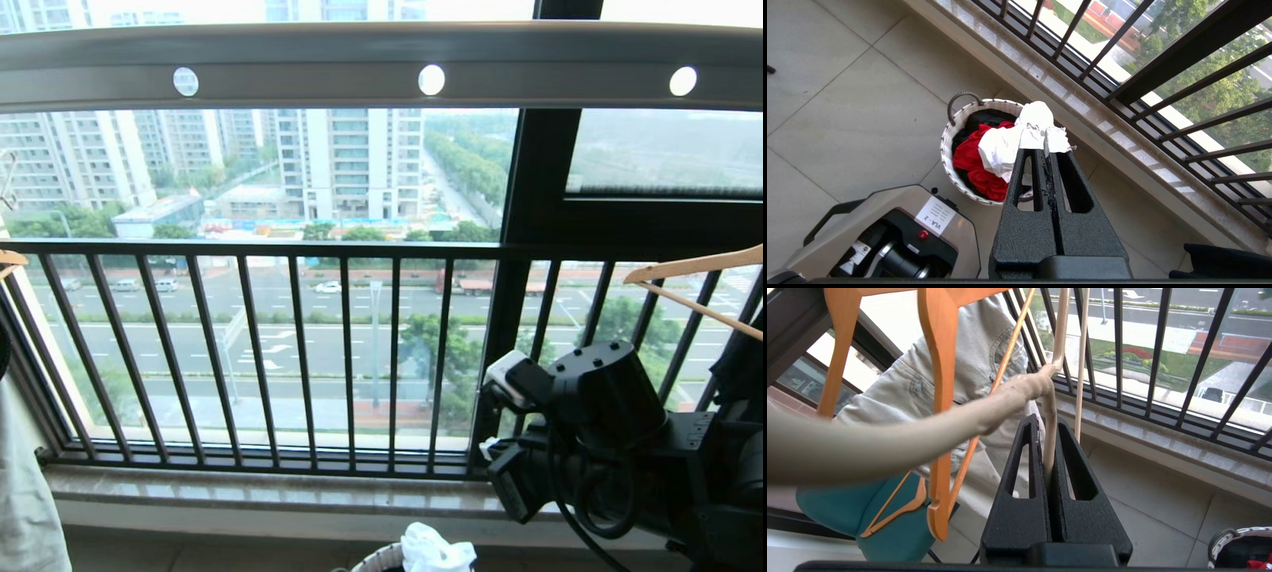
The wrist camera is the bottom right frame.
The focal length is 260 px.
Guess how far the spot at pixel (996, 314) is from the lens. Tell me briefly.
It's roughly 54.8 centimetres from the lens.

